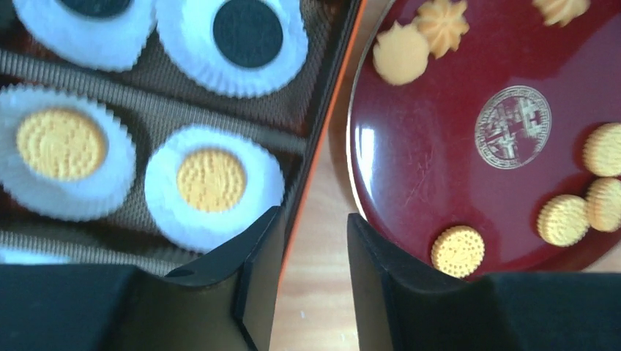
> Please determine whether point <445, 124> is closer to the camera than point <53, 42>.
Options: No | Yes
No
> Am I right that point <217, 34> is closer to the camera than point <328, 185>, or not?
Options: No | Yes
Yes
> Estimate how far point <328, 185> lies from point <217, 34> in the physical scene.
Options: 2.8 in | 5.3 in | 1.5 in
5.3 in
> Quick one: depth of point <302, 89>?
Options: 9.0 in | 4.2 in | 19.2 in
9.0 in
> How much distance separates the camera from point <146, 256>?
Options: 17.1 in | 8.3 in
8.3 in
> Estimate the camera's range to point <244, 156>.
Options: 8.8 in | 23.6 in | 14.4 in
8.8 in
